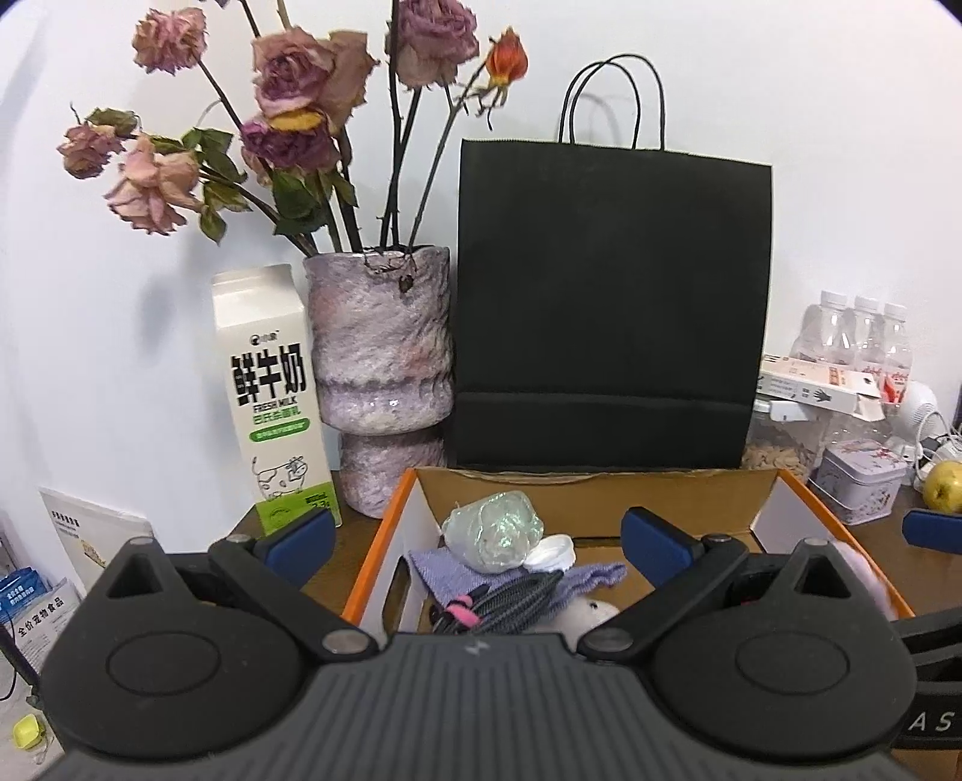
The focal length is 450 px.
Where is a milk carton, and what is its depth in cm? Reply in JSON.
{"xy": [271, 397], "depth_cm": 32.2}
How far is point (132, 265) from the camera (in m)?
0.449
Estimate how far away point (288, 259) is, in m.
0.437
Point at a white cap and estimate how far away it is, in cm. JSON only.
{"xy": [551, 553], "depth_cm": 31.0}
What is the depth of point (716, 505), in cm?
34.4
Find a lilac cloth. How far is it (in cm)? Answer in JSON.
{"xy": [457, 574], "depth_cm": 29.2}
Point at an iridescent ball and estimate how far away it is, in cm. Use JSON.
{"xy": [493, 532], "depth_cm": 29.7}
